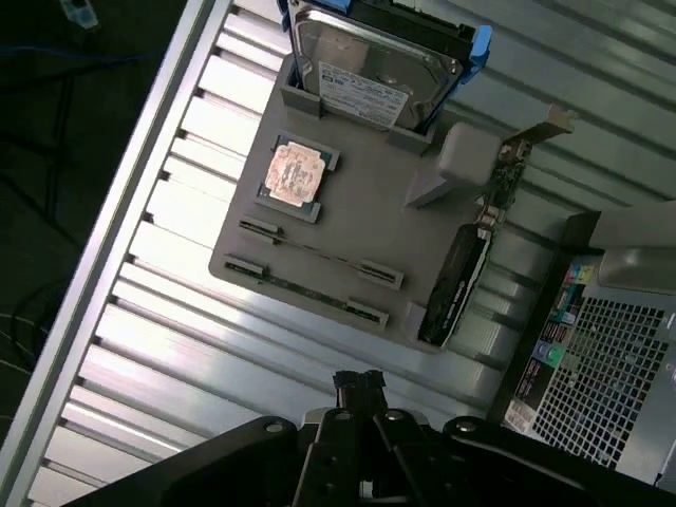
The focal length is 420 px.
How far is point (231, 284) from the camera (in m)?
0.366
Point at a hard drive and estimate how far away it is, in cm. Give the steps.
Location: (364, 91)
Edges: (291, 38), (459, 85)
Apparent size = sqrt((459 - 291)**2 + (85 - 38)**2) = 174 px
Physical size ~ 10.5 cm
Distance from the camera = focal length * physical size / apparent size = 420 * 10.5 / 174 = 25.3 cm
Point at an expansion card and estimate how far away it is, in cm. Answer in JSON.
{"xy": [454, 281], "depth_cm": 29.4}
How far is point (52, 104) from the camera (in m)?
1.155
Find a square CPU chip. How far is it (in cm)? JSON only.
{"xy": [295, 171], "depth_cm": 34.5}
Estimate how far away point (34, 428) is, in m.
0.370
